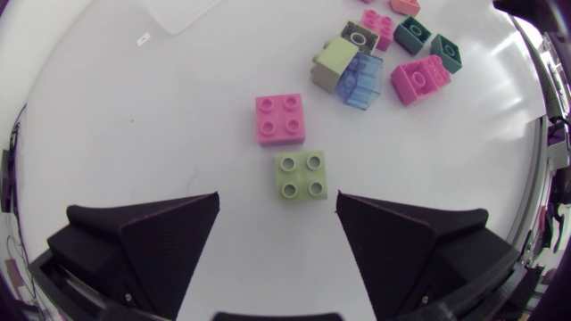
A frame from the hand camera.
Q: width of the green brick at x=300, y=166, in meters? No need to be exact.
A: It's about 0.03 m across.
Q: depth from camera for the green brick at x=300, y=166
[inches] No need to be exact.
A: Roughly 5 in from the viewpoint.
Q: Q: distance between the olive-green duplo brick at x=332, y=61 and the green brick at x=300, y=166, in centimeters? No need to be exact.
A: 7 cm or so.
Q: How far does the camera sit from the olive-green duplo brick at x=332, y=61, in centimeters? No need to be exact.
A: The camera is 12 cm from the olive-green duplo brick at x=332, y=61.
